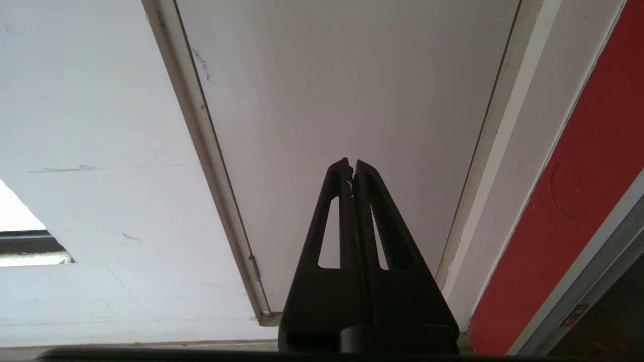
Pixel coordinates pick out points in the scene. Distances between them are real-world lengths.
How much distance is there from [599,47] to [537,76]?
76mm

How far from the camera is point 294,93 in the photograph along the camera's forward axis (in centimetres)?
55.1

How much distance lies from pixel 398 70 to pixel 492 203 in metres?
0.321

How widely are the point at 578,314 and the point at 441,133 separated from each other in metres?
0.476

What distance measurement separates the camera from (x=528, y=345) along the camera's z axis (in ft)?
2.510

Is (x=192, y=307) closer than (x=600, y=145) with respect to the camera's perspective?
No

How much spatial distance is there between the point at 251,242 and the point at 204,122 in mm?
326

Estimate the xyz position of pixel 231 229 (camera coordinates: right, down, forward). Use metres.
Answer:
(-0.214, 0.101, 0.765)

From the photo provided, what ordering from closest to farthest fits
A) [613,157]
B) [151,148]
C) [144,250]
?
1. [613,157]
2. [151,148]
3. [144,250]

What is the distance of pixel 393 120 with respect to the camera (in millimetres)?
570

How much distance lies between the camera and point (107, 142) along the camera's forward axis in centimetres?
60.3

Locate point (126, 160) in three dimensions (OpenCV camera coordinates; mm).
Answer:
(-380, -50, 628)

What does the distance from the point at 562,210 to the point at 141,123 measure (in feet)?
2.463

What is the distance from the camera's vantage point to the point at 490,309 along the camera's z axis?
2.834ft

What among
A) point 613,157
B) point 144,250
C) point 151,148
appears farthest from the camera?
point 144,250

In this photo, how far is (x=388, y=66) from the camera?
0.513m

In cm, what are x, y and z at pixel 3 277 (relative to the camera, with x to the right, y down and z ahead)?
(-84.3, 24.1, 85.6)

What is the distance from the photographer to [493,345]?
89.1cm

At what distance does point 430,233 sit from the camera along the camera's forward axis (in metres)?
0.741

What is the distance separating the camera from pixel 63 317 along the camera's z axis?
968 mm

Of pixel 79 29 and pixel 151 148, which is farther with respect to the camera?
pixel 151 148

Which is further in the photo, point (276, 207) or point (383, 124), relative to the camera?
point (276, 207)

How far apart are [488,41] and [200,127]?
505mm
